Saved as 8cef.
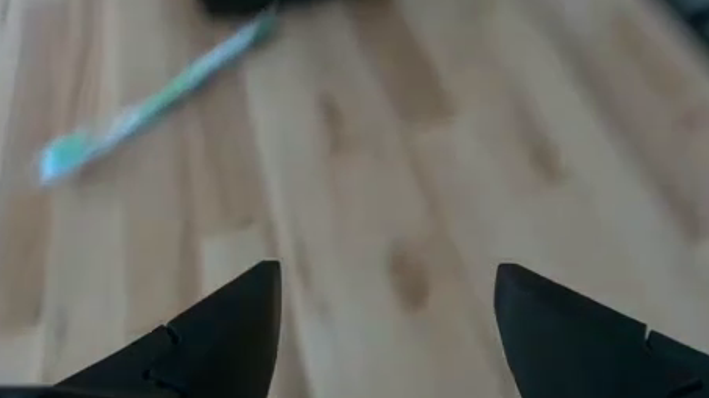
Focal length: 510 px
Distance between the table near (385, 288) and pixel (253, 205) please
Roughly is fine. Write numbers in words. Four inches
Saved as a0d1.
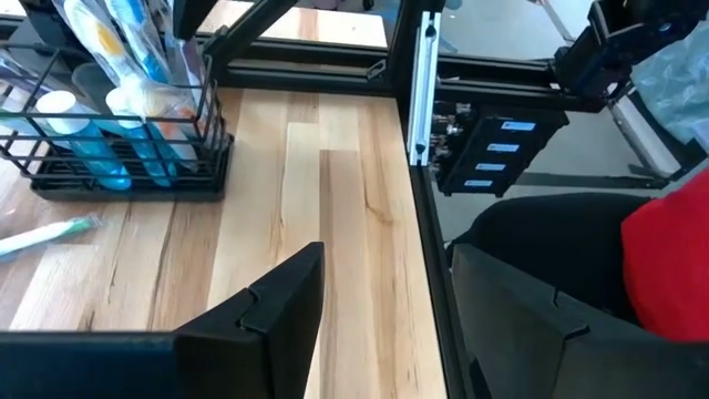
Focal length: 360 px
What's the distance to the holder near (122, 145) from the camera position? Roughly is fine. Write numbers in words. Eleven inches
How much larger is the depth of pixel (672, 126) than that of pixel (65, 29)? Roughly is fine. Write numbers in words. Fifty-seven inches
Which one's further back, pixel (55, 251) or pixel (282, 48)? Pixel (282, 48)
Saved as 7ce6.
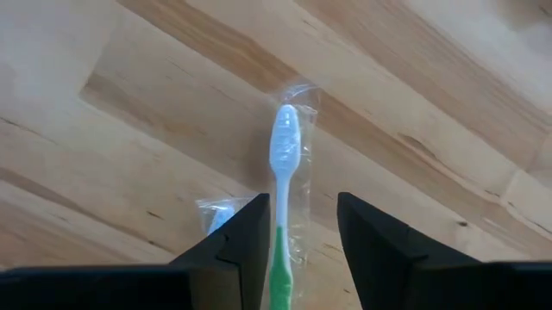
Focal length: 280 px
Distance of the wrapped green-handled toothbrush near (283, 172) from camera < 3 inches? No
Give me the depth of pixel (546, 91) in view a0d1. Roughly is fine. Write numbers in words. Eighteen inches
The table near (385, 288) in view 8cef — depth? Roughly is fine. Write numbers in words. Eleven inches
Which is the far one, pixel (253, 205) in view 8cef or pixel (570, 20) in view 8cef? Pixel (570, 20) in view 8cef
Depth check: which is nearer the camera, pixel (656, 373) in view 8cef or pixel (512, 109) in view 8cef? Pixel (656, 373) in view 8cef
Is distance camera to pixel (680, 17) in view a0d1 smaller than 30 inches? Yes
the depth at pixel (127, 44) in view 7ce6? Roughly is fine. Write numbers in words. Five inches
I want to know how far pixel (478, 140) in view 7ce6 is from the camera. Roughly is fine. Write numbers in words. Six inches
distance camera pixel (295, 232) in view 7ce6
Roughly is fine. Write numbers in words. Five inches
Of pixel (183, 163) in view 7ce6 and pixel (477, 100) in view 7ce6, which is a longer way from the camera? Pixel (477, 100) in view 7ce6
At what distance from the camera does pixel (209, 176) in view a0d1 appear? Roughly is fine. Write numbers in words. Twelve inches
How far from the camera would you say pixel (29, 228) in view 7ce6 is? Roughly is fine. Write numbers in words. Five inches
